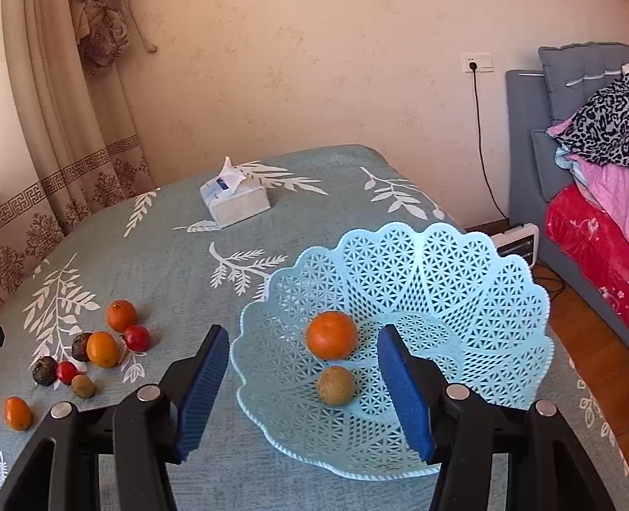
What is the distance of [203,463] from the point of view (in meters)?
0.17

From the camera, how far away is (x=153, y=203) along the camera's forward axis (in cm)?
62.5

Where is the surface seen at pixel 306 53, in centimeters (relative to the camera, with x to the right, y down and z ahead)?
(-2.3, -79.7, 106.4)

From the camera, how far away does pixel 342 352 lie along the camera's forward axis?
22.6 centimetres

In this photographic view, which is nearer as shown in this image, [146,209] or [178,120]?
[146,209]

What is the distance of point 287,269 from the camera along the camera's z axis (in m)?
0.27

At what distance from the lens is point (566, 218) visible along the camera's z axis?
3.290 feet

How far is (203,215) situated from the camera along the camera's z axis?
554mm

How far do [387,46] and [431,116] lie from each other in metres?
0.36

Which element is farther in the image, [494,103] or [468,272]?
[494,103]

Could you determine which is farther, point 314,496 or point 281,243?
point 281,243

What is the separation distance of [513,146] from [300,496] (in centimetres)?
165.3

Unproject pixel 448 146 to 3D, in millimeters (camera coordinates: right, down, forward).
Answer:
(624, -499, 1307)

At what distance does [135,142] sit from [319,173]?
0.95m

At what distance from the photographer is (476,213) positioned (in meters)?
1.50

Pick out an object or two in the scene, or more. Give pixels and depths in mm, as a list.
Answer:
- light blue lattice basket (457, 275): 248 mm
- brown kiwi (335, 385): 198 mm

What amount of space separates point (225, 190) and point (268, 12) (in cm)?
97.4

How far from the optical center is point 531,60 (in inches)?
42.55
